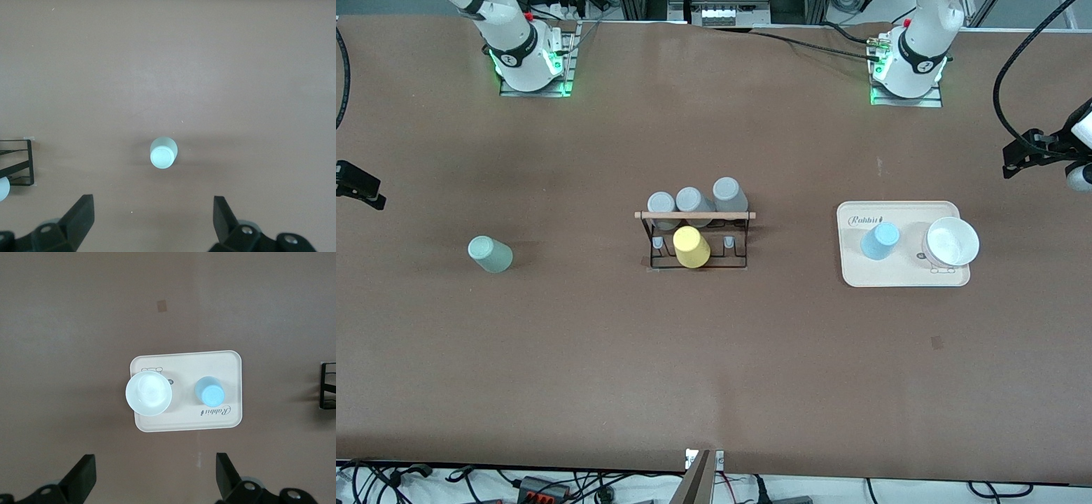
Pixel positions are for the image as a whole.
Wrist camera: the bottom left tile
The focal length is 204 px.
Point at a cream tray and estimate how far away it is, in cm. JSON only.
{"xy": [231, 362], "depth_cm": 56.0}
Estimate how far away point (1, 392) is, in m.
0.590
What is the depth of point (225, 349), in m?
0.557
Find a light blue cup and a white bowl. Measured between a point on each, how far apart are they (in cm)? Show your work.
Light blue cup: at (210, 392), depth ≈ 48.2 cm
White bowl: at (148, 392), depth ≈ 56.4 cm
Gap in the image plane ≈ 15.5 cm
Depth gap = 56.4 − 48.2 = 8.2 cm
Distance = √(gap in the image plane² + depth gap²) = √(15.5² + 8.2²) = 17.5 cm
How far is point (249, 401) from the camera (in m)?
0.578
